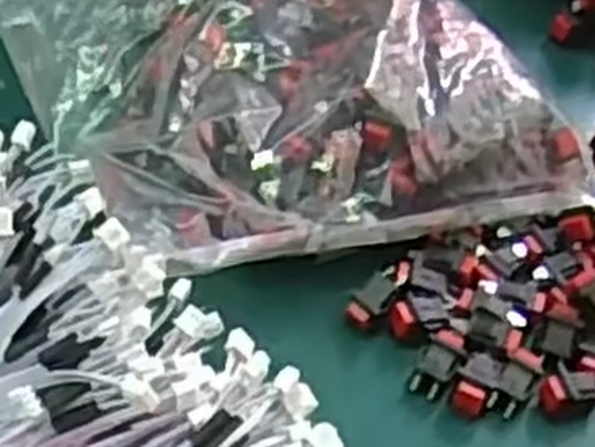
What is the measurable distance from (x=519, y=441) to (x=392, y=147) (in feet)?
0.38

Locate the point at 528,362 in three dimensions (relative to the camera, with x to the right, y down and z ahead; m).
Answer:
(0.082, 0.049, 0.395)

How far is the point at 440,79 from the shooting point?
0.43 metres

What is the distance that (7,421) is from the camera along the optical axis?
32.8cm

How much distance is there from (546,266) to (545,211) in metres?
0.03

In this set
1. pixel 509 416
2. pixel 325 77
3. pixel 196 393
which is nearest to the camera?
pixel 196 393

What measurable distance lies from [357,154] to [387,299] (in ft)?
0.18

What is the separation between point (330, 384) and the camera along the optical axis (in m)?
0.39

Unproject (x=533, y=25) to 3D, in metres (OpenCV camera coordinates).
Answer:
(0.116, -0.097, 0.547)

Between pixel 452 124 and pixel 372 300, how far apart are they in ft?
0.24

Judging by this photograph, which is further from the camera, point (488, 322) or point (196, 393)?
point (488, 322)

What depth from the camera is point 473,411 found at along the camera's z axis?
384 mm

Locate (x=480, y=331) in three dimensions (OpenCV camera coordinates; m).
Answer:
(0.066, 0.039, 0.400)

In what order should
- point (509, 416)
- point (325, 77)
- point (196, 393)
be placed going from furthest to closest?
point (325, 77), point (509, 416), point (196, 393)

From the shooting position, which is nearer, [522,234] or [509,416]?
[509,416]

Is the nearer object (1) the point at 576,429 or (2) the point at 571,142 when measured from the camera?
(1) the point at 576,429

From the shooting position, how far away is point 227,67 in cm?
42.0

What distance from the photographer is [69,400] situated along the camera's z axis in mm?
325

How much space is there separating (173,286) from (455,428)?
0.11 meters

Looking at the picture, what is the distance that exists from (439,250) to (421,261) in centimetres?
1.0

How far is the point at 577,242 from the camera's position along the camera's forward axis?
1.413 ft

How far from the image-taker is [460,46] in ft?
1.44

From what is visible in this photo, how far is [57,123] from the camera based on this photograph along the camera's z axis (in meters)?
0.44
